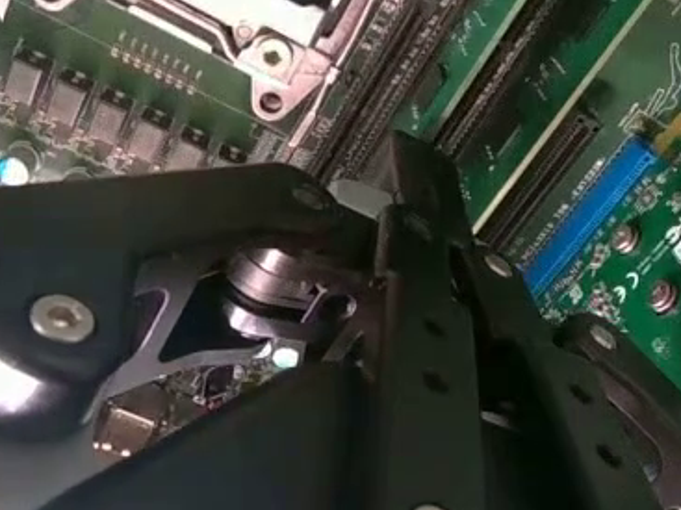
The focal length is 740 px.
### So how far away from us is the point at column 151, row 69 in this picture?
0.175 meters

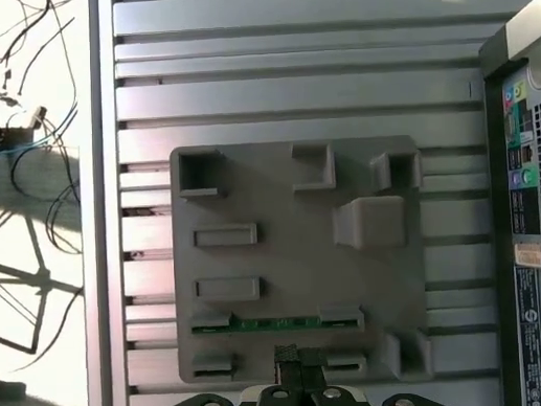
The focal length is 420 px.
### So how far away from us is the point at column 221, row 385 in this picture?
0.357 meters

